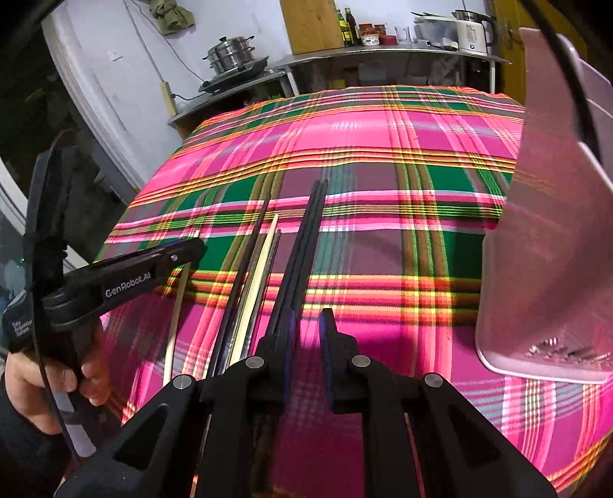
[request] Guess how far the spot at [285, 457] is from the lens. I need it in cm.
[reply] About 9.0 cm.
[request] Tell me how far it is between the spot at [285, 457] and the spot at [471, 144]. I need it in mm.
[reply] Around 308 mm.
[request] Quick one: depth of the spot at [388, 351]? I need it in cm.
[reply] About 11.1 cm from the camera.
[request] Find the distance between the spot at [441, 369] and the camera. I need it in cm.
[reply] I'd estimate 9.6 cm.
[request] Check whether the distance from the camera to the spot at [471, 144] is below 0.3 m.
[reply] Yes
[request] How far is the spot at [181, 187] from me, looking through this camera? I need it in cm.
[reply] I'd estimate 29.6 cm.
